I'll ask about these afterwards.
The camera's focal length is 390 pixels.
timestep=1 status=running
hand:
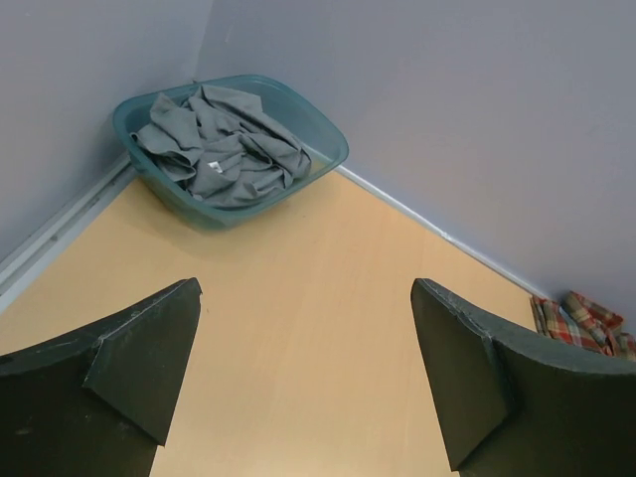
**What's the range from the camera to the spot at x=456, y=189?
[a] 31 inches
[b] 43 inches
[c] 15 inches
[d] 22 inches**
a

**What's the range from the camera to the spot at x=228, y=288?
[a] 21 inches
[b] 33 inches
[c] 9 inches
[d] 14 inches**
a

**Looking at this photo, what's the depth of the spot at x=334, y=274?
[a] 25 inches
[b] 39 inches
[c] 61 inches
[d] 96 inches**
a

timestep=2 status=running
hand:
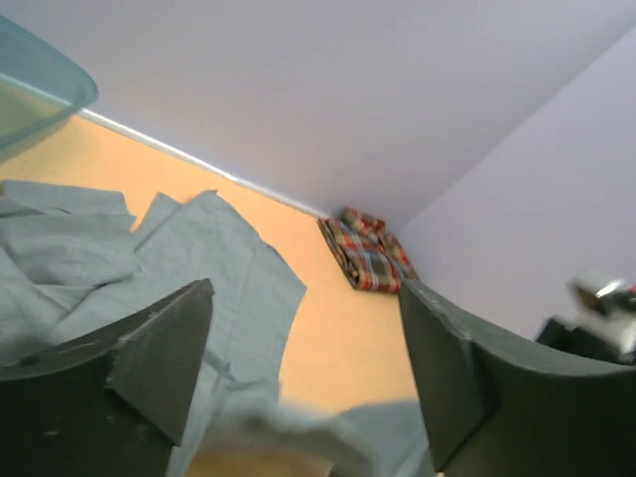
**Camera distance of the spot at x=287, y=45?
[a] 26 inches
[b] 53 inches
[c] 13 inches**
a

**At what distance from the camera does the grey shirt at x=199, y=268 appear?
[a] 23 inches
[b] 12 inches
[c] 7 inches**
a

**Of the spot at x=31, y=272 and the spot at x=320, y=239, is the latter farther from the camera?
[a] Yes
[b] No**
a

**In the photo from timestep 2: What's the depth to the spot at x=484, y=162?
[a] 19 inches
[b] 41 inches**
b

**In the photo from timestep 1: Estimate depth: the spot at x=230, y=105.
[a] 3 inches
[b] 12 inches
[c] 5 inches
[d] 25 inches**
d

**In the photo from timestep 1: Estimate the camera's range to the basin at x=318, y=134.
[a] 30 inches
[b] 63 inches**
a

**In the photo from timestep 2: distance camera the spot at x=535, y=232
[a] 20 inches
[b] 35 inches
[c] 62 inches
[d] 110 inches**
b

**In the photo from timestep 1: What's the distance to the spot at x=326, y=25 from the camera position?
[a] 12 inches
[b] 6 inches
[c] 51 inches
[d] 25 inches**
d

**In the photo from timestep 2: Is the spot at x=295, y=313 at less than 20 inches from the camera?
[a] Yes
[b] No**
b

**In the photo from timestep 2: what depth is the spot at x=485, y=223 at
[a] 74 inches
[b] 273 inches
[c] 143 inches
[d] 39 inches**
d

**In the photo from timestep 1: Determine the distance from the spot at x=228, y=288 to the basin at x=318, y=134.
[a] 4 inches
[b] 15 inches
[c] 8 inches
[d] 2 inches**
b

